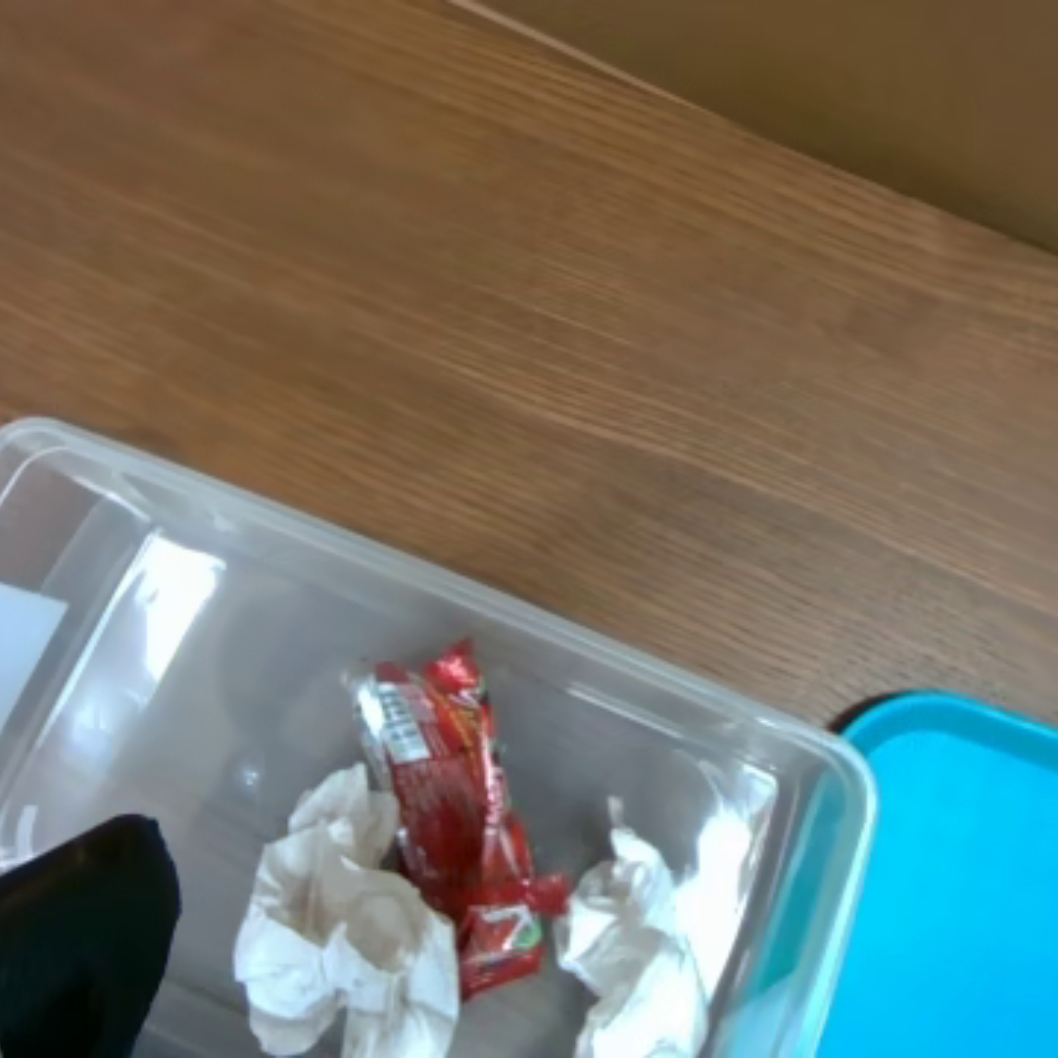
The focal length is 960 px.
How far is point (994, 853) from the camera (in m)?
0.385
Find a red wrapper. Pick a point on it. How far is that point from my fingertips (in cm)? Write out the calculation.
Where the fingertips would meet: pixel (622, 870), depth ≈ 9.5 cm
Red wrapper: pixel (430, 733), depth ≈ 36.0 cm
Forward = object depth − fingertip depth = 36.0 − 9.5 = 26.5 cm
Right of the fingertips ≈ -7.5 cm
Down from the fingertips ≈ 4.2 cm
Distance = √(forward² + right² + down²) = √(26.5² + (-7.5)² + 4.2²) = 27.9 cm
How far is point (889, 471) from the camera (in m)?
0.429
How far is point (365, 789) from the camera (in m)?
0.362
